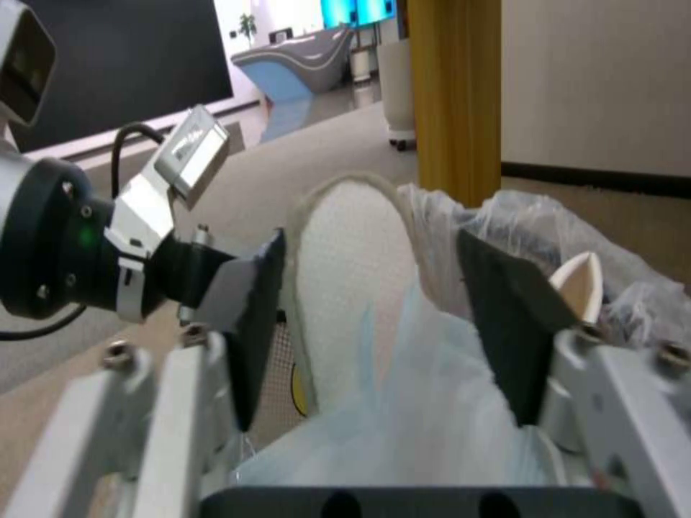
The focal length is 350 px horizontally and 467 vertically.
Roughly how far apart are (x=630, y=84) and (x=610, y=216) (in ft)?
1.07

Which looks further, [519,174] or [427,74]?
[519,174]

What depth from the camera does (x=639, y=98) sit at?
1097mm

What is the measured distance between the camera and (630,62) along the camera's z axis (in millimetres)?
1093

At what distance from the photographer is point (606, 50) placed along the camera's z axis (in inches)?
44.54

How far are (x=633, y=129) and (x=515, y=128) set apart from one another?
390 millimetres

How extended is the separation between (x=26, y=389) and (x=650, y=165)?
6.248ft

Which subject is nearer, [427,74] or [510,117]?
[427,74]

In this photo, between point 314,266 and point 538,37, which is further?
point 538,37

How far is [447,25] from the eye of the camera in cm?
95.4

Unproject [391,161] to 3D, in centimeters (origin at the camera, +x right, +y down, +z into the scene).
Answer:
(26.5, -42.5, 204.3)

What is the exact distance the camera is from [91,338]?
1053 millimetres

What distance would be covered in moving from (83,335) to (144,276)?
114.1 cm

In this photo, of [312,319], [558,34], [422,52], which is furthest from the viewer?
[558,34]

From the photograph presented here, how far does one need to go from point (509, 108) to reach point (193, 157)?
1505 millimetres

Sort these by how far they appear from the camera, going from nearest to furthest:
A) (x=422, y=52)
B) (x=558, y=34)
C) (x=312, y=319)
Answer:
(x=312, y=319) → (x=422, y=52) → (x=558, y=34)

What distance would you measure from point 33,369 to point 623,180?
1893 millimetres

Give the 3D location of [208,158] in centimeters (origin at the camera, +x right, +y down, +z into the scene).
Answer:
(-7.6, -4.1, 19.1)

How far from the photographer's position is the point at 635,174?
1154 millimetres

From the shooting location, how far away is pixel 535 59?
1.30 m

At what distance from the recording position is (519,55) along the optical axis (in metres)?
1.34

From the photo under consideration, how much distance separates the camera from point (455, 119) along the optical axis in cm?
103.4

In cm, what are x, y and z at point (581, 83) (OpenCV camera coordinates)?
(81.8, -45.8, 120.6)
